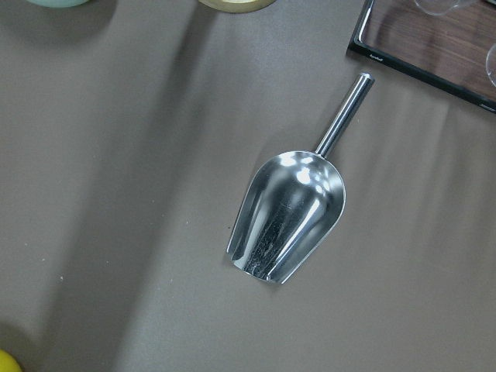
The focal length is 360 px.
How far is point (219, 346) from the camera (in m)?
0.391
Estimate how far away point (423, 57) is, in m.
0.414
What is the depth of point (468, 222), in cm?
42.1
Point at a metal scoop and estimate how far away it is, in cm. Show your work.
Position in the image: (293, 203)
Edges: (282, 154), (344, 203)
Span in the image = √((344 - 282)² + (203 - 154)²) = 79 px
Real span ≈ 8.0 cm
Distance from the camera = focal length × real span / span in the image = 360 × 8.0 / 79 = 36.5 cm
